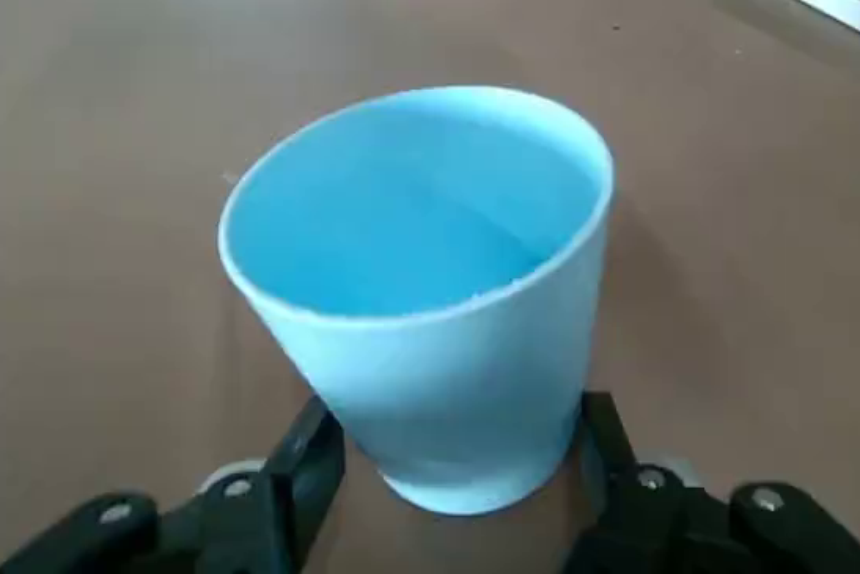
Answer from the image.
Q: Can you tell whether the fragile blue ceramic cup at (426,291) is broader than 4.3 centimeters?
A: Yes.
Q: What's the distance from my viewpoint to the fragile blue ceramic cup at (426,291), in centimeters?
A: Close to 17 centimeters.
